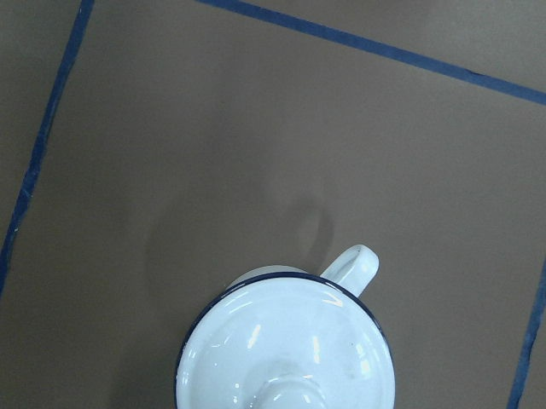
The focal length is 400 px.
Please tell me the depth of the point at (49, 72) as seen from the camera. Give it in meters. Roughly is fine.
Roughly 0.32 meters from the viewpoint.
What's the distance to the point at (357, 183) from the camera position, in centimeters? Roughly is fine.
About 32 centimeters from the camera.
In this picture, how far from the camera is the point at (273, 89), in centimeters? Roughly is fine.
Roughly 32 centimeters from the viewpoint.
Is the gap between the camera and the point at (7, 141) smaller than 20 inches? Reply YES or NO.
YES
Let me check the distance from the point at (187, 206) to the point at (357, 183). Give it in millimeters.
About 138 millimeters, straight-line.
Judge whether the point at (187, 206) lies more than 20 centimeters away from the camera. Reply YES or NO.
YES
